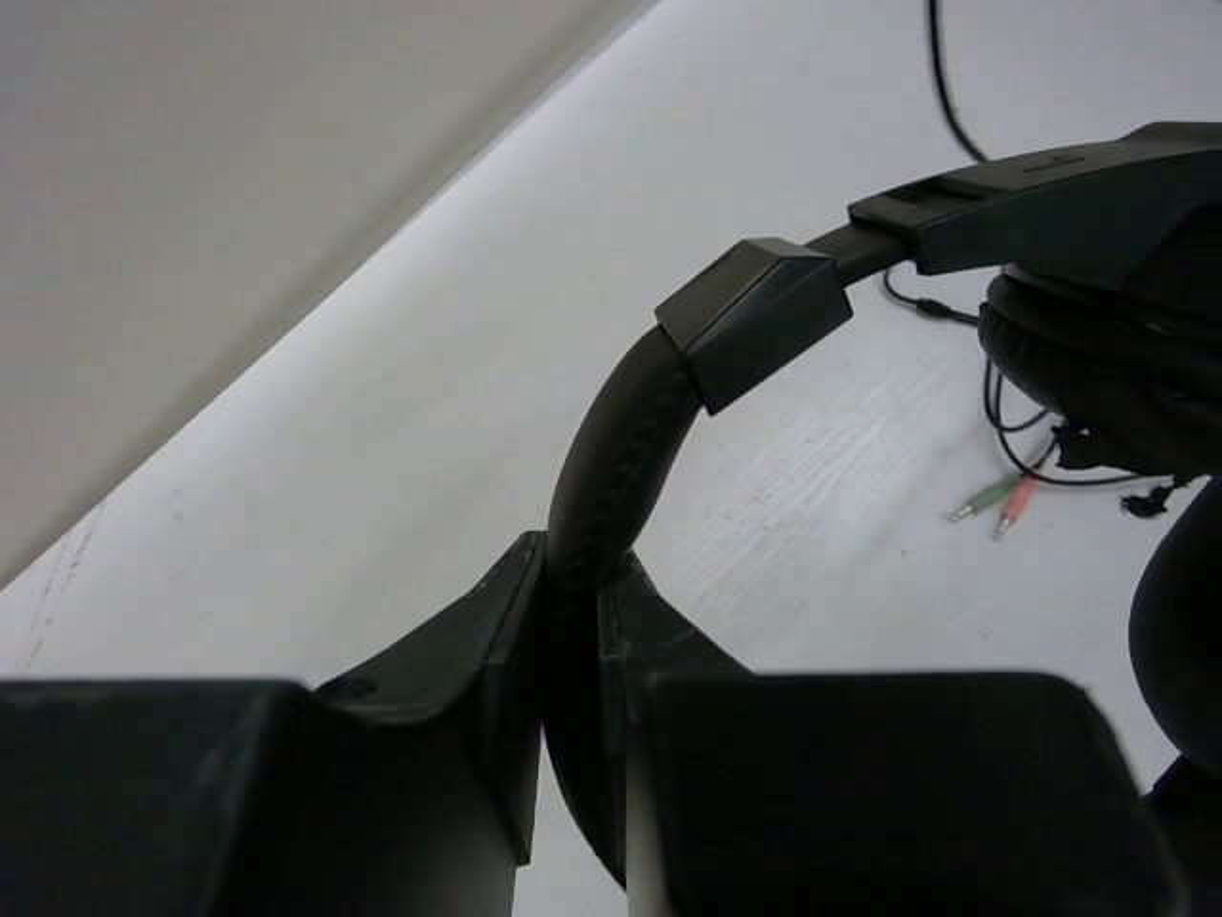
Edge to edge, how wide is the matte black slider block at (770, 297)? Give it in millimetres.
23 mm
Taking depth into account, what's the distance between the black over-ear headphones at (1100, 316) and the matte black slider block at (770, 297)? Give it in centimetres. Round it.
5 cm
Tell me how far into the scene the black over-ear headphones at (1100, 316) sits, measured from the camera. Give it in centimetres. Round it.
11 cm
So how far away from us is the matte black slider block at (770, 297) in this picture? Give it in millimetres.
97 mm
